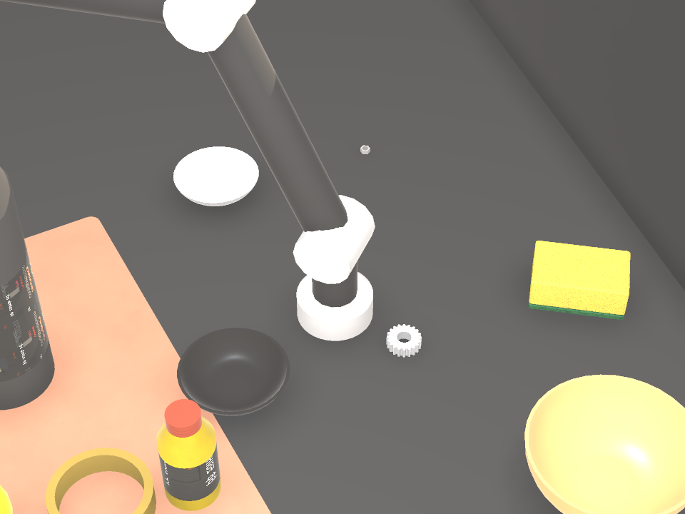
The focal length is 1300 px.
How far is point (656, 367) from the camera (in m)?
1.242
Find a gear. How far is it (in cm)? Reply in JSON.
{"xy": [404, 346], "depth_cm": 124.7}
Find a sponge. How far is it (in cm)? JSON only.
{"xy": [580, 280], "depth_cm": 127.0}
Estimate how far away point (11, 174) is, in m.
1.438
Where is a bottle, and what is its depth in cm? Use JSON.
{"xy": [188, 457], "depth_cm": 107.6}
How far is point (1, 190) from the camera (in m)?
1.062
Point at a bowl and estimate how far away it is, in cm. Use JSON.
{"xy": [216, 175], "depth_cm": 143.1}
